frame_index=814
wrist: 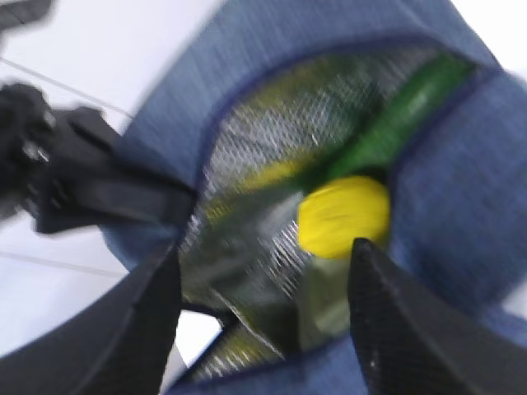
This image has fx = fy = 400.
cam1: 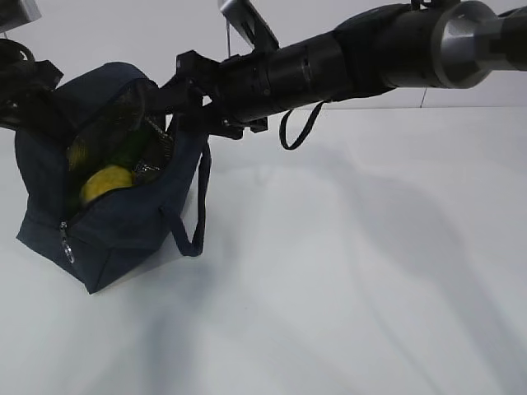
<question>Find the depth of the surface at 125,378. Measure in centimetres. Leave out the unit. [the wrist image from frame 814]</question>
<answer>7.5</answer>
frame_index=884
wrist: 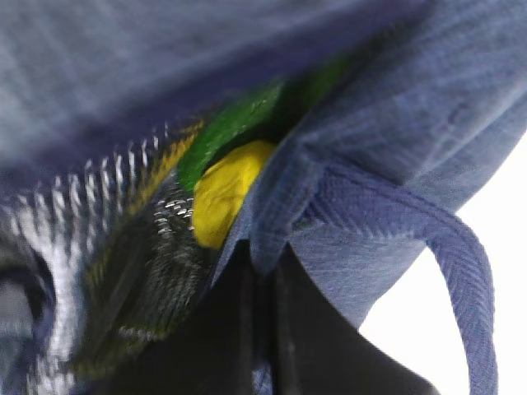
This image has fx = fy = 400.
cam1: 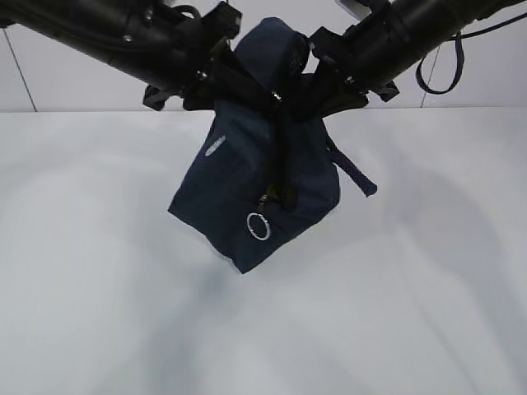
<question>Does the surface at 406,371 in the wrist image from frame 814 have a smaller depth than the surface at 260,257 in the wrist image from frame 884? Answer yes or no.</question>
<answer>yes</answer>
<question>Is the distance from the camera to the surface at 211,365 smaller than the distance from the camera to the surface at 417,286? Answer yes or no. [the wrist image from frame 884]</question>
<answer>yes</answer>
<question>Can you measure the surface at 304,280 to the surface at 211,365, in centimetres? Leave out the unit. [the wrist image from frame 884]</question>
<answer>3.5</answer>
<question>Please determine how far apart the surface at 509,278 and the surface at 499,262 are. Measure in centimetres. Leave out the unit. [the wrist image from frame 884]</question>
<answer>1.1</answer>
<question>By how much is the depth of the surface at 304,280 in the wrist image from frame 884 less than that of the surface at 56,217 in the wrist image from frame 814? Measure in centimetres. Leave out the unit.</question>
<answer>6.8</answer>
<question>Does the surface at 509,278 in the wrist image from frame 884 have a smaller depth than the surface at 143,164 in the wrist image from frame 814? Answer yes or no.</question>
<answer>no</answer>
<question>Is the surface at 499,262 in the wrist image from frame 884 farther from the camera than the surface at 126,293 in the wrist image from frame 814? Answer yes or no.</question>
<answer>yes</answer>
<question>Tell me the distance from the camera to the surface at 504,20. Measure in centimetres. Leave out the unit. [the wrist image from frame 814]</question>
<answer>31.0</answer>
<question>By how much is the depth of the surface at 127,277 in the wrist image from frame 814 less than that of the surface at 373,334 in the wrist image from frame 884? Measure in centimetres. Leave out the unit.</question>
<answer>21.5</answer>
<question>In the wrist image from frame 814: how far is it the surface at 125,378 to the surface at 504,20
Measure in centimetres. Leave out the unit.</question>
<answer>35.2</answer>
